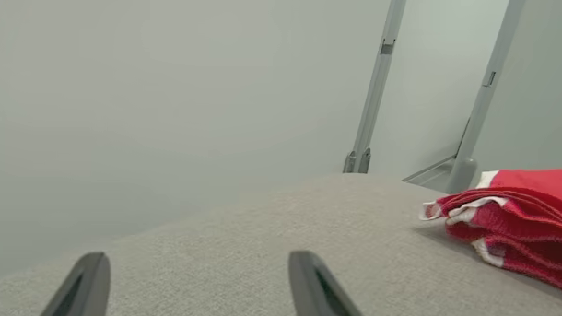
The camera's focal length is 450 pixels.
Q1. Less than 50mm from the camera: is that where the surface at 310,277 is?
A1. No.

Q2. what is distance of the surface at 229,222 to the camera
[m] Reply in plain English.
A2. From where the picture was taken, the surface at 229,222 is about 0.408m away.

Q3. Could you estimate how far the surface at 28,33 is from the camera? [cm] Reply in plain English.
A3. The z-distance from the camera to the surface at 28,33 is 51.0cm.

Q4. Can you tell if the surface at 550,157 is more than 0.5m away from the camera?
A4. Yes.

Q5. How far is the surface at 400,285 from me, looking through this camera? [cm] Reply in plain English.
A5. The surface at 400,285 sits 33.1cm from the camera.

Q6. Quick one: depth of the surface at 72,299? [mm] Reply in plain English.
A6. The distance between the lens and the surface at 72,299 is 80mm.

